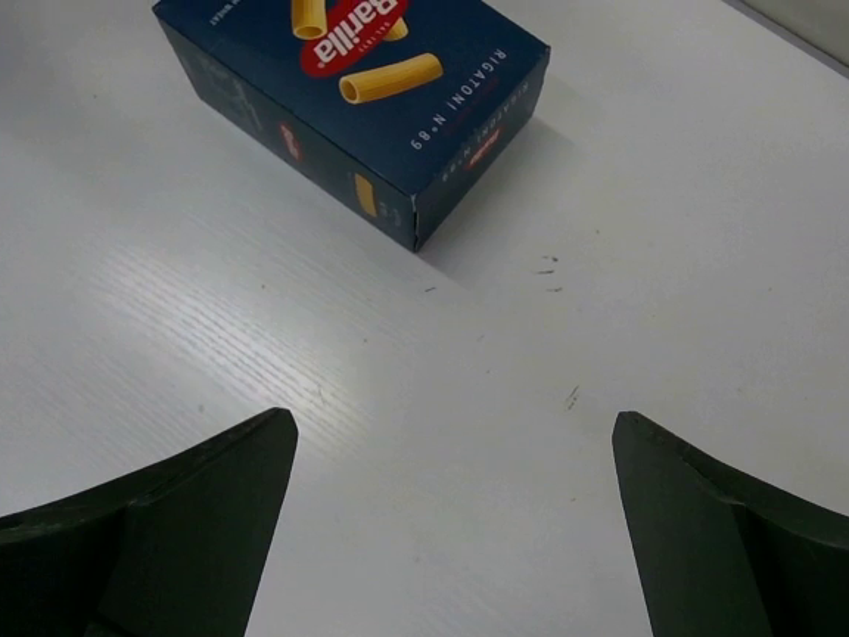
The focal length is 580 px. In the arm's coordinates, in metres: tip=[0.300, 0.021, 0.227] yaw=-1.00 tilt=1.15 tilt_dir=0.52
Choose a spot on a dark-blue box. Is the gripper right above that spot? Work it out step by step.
Dark-blue box: at (358, 90)
Spot straight below the gripper: (426, 477)
Offset right in the picture ≈ -0.049 m
Offset up in the picture ≈ 0.211 m
Picture right, in the arm's axes = (cos(yaw), sin(yaw)) = (cos(-1.00), sin(-1.00)) = (0.540, -0.841)
Picture up, in the arm's axes = (-sin(yaw), cos(yaw)) = (0.841, 0.540)
Move = offset right * picture right + offset up * picture up = -0.049 * (0.540, -0.841) + 0.211 * (0.841, 0.540) = (0.151, 0.155) m
New position = tip + move = (0.300, 0.021) + (0.151, 0.155) = (0.451, 0.176) m
Length of the move = sqrt(0.151^2 + 0.155^2) = 0.216 m
Lined up (within 0.02 m)? 0.216 >= 0.02, so no
